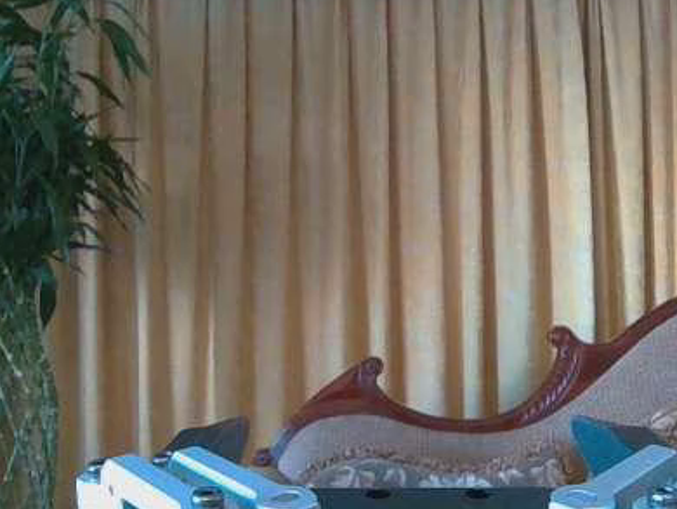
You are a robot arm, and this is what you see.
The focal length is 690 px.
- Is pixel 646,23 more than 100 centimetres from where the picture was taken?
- yes
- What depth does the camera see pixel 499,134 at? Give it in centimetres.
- 254.1 centimetres
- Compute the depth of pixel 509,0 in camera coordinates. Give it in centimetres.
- 257.0 centimetres
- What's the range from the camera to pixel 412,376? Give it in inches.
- 99.3 inches
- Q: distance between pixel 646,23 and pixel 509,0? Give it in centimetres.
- 53.7 centimetres
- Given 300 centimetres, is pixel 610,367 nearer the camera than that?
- yes
